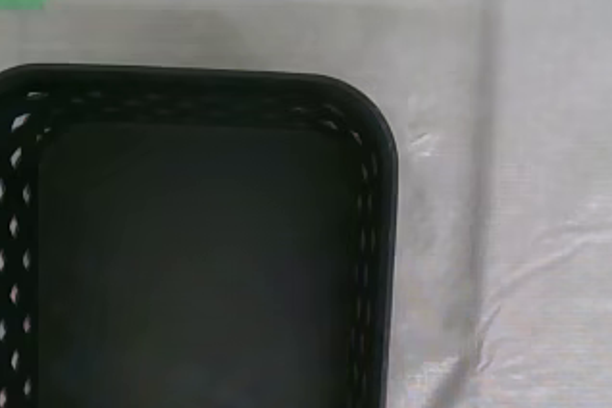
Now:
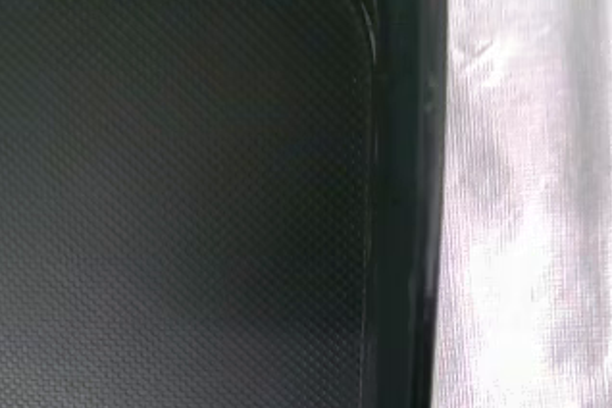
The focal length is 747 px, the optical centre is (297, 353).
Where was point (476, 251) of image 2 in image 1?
[406, 252]
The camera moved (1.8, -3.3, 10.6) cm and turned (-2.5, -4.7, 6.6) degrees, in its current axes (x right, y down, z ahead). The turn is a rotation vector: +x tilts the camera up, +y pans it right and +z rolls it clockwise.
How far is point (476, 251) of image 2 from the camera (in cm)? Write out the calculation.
Same point in image 1: (406, 252)
Lens distortion: small
Without the rotation = (406, 252) rotated by (2.5, 4.7, -6.6) degrees = (456, 201)
Parallax in y = 201 - 251 = -50 px
Pixels from centre = 201 - 353 = -152 px
Depth = (focal length * move down - pixels from centre * move ahead) / parallax = (747 * (-3.3) - (-152) * 10.6) / (-50) = (-2465.1 - (-1611.2)) / (-50) = -853.9 / (-50) = 17.1 cm
